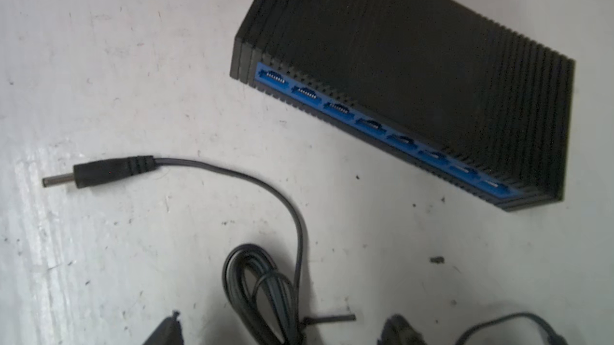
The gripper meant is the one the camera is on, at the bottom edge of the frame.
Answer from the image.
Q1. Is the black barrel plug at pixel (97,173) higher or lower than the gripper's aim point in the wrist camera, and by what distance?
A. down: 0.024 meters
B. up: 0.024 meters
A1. B. up: 0.024 meters

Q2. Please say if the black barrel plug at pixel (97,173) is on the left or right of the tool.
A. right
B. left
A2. B. left

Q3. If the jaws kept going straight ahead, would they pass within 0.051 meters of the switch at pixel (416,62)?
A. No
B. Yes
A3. A. No

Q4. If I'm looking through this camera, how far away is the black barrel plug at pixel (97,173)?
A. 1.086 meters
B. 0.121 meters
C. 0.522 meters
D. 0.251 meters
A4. B. 0.121 meters

